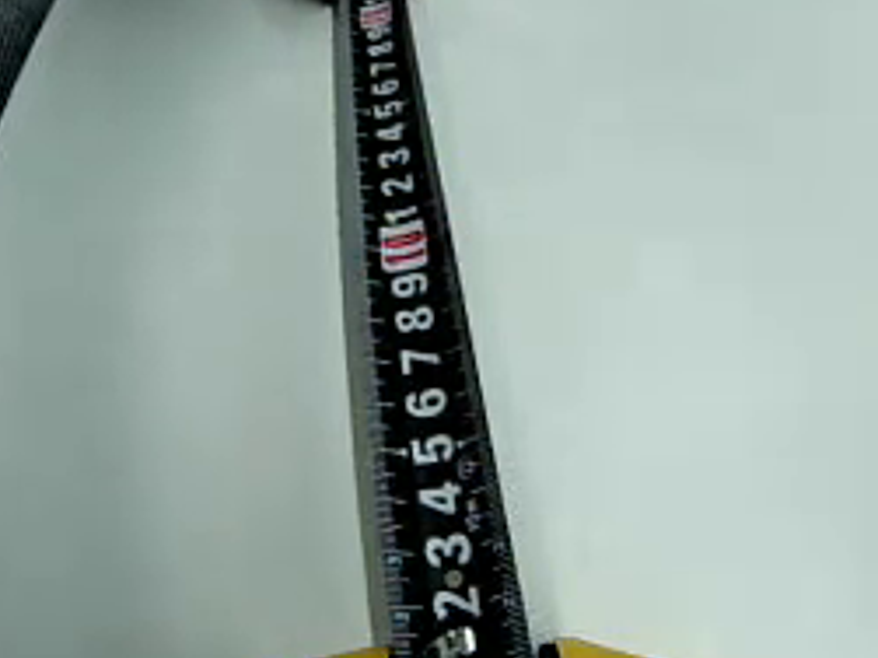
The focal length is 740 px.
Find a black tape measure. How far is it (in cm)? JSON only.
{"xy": [459, 638], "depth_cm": 11.6}
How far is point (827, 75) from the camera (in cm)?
20.9
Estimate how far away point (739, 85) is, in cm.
20.7
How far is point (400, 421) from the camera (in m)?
0.145
